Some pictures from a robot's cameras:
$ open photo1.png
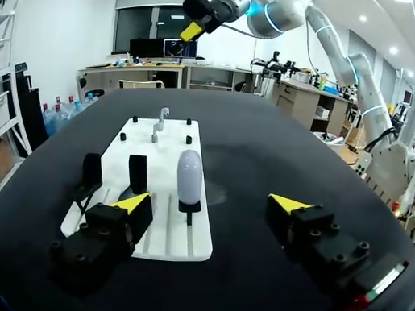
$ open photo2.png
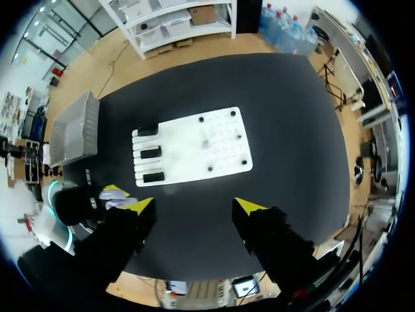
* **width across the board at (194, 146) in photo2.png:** 16 cm
